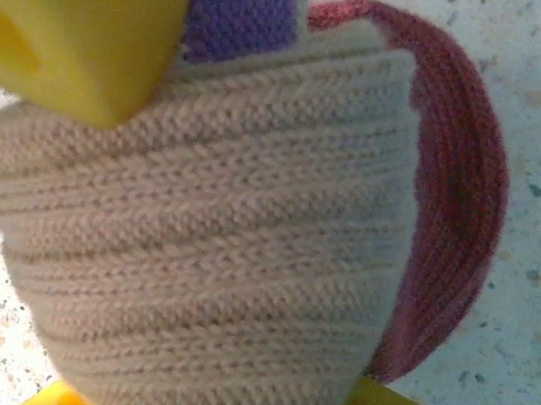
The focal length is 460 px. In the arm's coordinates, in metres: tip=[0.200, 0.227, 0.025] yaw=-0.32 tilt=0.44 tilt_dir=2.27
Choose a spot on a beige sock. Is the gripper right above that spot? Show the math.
Beige sock: at (206, 252)
Where the gripper would land: (248, 331)
Offset right in the picture ~ 0.014 m (measured parallel to the ground, though from here the point appears left of the landing spot)
Offset up in the picture ~ 0.040 m
Picture right, in the arm's axes = (cos(yaw), sin(yaw)) = (cos(-0.32), sin(-0.32)) = (0.949, -0.315)
Picture up, in the arm's axes = (-sin(yaw), cos(yaw)) = (0.315, 0.949)
Move = offset right * picture right + offset up * picture up = 0.014 * (0.949, -0.315) + 0.040 * (0.315, 0.949) = (0.026, 0.034) m
Goal = tip + move = (0.200, 0.227) + (0.026, 0.034) = (0.226, 0.261) m
Length of the move = sqrt(0.026**2 + 0.034**2) = 0.043 m
Lined up (within 0.02 m)? 0.043 >= 0.02, so no
